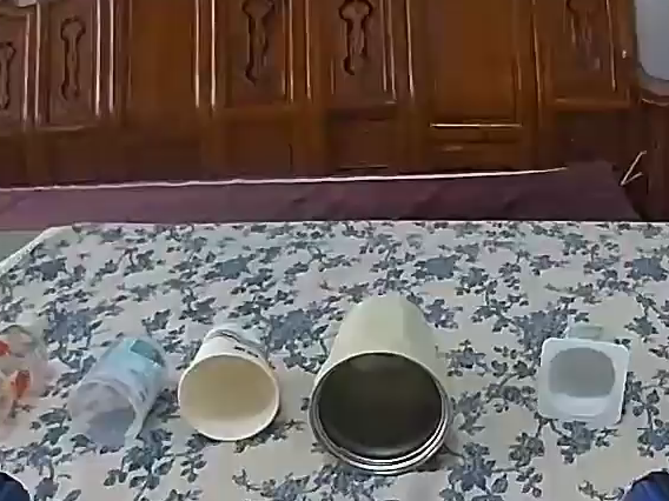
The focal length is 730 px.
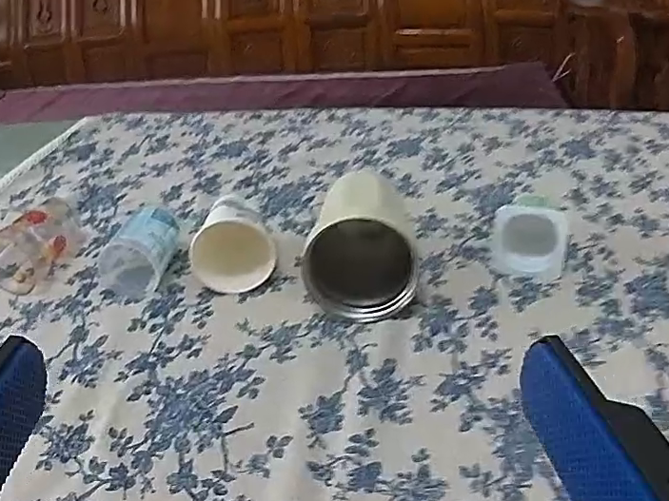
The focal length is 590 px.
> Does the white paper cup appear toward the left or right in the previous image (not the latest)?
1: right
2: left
2
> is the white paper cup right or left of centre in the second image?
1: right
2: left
2
